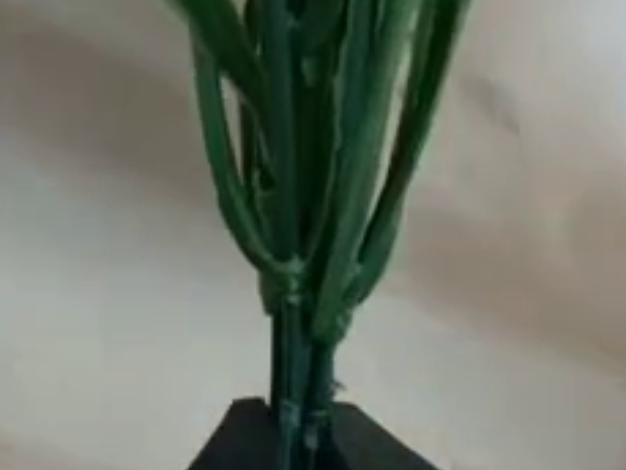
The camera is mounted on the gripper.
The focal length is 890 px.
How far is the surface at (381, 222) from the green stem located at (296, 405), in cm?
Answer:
2.4 centimetres
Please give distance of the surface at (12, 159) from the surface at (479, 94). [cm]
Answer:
6.5 centimetres
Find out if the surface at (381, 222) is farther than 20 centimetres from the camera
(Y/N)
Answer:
N
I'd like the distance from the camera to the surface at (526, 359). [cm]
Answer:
15.0 centimetres
